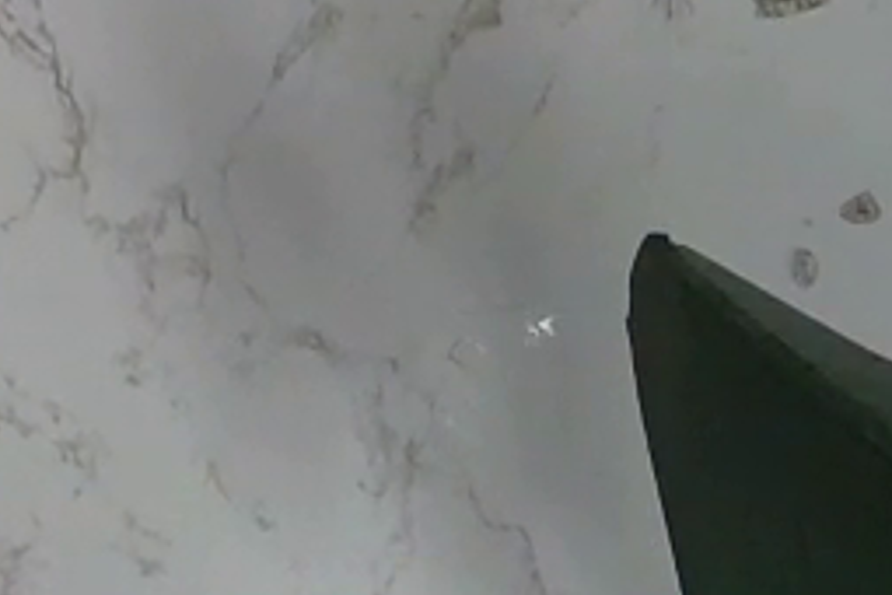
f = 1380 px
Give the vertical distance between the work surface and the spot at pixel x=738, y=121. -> about 0.0 inches
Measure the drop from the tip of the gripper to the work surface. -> about 3.3 inches
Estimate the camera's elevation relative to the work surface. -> about 8.8 inches
